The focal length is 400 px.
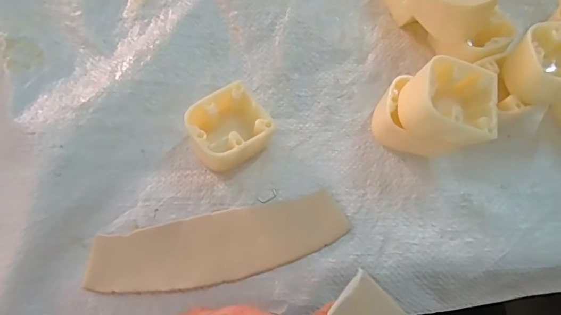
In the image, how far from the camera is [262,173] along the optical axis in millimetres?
308

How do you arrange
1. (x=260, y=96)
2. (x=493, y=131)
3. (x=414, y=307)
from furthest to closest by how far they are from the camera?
(x=260, y=96), (x=414, y=307), (x=493, y=131)

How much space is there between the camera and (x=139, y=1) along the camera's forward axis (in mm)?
362

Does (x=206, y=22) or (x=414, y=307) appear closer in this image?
(x=414, y=307)

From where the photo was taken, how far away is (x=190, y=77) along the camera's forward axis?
33.0 cm

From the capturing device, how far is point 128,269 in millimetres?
281

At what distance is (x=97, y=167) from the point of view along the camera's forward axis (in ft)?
0.986

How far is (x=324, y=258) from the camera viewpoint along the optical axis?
0.287 meters

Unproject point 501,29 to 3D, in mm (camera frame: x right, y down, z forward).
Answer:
(180, -104, 325)

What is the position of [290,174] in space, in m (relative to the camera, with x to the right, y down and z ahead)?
(0.008, 0.013, 0.308)

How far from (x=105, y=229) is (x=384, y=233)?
0.204 metres

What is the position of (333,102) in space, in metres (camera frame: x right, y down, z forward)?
(0.044, -0.045, 0.328)

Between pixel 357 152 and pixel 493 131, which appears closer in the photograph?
pixel 493 131

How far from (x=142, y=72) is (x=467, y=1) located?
253 mm

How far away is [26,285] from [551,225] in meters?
0.374

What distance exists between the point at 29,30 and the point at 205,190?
0.210m

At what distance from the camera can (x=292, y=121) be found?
1.066 feet

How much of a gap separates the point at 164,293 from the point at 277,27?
0.756ft

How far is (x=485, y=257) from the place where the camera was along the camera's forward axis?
0.288m

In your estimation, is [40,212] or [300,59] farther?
[300,59]

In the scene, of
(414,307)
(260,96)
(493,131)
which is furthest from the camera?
(260,96)

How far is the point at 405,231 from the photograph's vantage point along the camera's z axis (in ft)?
0.962

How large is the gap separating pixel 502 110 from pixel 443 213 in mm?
88
